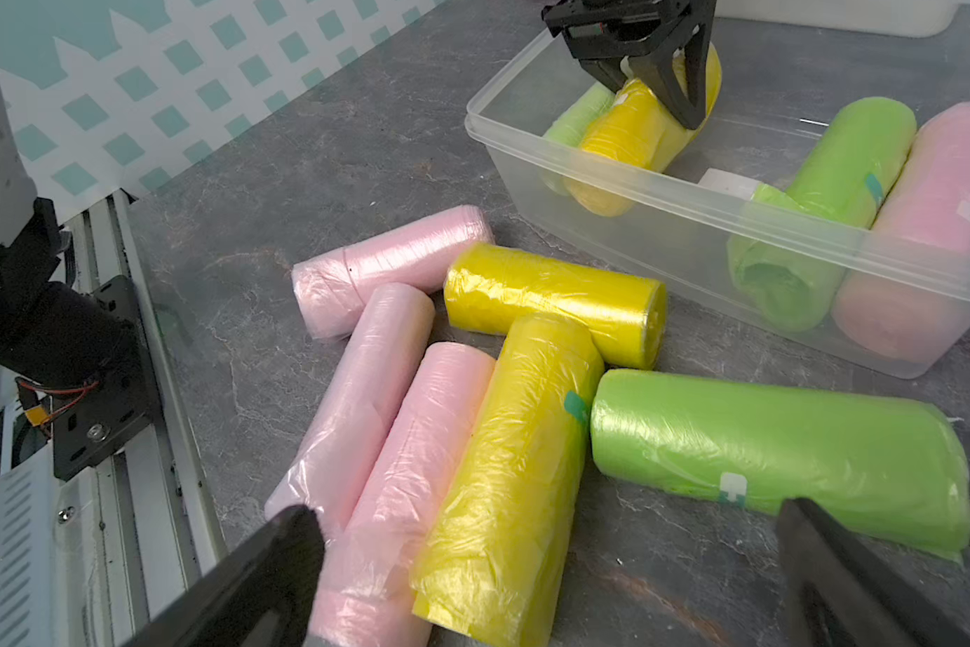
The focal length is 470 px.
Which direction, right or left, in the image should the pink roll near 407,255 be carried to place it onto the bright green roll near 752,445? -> right
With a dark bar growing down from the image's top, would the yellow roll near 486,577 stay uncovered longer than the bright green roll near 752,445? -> yes
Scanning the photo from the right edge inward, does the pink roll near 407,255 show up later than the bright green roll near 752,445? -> yes
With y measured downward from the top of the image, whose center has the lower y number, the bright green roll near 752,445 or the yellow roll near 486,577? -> the bright green roll
